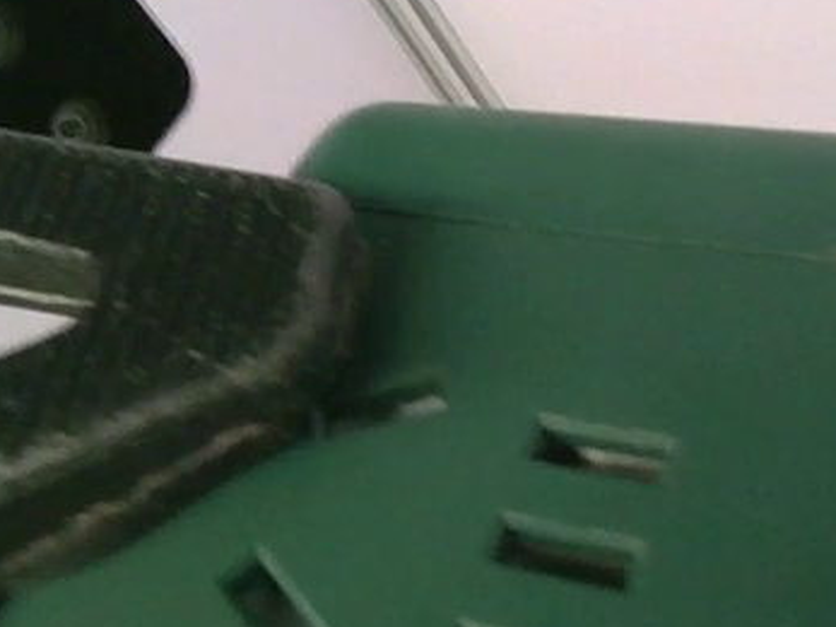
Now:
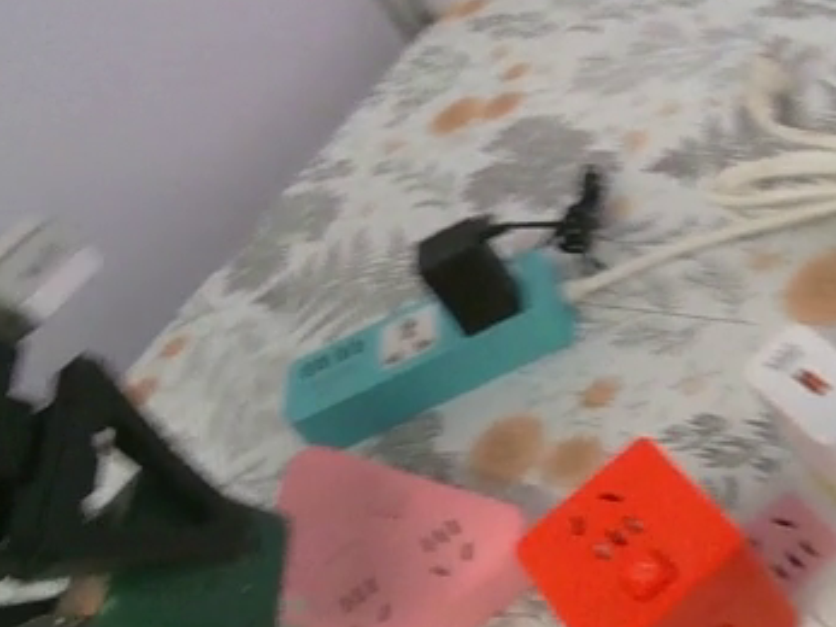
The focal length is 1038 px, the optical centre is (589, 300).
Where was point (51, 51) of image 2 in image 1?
hidden
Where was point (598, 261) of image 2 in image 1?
hidden
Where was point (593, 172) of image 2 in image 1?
hidden
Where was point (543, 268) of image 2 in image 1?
hidden
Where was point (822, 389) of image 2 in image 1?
out of view
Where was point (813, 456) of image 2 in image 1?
out of view
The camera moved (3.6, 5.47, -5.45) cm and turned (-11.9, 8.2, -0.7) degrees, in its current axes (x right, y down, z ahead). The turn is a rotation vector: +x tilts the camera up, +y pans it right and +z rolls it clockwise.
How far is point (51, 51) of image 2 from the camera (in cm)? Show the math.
Same point in image 1: hidden, so can't triangulate
Depth ≈ 70.3 cm
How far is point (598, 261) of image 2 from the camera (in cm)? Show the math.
Same point in image 1: hidden, so can't triangulate
Depth ≈ 56.3 cm
